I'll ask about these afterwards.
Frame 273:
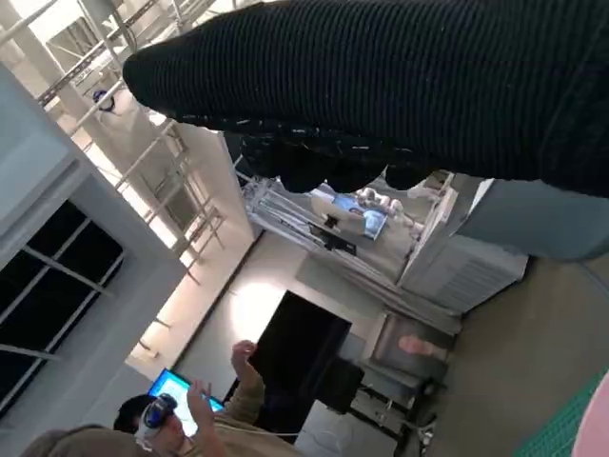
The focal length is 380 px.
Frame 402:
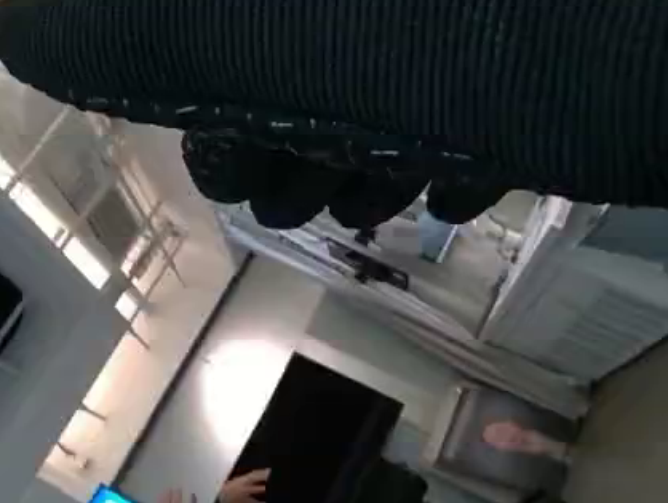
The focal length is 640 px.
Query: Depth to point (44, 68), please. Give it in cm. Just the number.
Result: 8.6
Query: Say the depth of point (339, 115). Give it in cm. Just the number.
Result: 7.3
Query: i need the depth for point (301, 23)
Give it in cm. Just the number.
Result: 7.1
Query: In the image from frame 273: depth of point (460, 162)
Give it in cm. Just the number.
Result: 6.7
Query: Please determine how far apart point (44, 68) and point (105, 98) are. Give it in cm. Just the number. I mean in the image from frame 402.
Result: 1.0
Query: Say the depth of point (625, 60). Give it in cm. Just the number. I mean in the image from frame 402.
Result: 6.2
